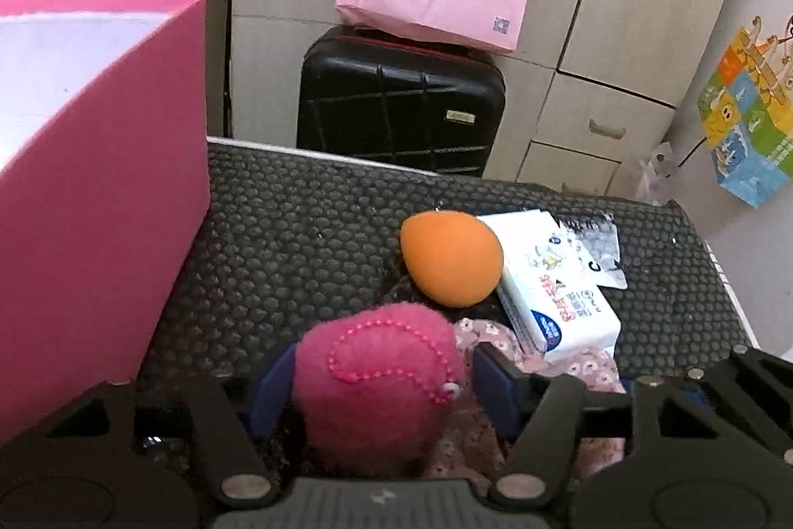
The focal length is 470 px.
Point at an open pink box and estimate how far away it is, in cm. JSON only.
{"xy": [29, 206], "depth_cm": 7.9}
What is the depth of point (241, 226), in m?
0.223
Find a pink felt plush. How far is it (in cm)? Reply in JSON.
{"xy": [374, 381], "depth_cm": 12.7}
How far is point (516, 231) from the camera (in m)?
0.218
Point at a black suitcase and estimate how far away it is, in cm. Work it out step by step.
Location: (399, 99)
Edge pixels: (300, 82), (502, 117)
Apparent size = sqrt((502 - 300)**2 + (117 - 82)**2) = 205 px
Real size ~ 34.7 cm
Depth = focal length * real size / apparent size = 470 * 34.7 / 205 = 79.6 cm
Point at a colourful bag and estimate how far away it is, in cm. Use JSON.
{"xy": [763, 130], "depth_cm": 52.1}
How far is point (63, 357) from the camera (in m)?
0.101
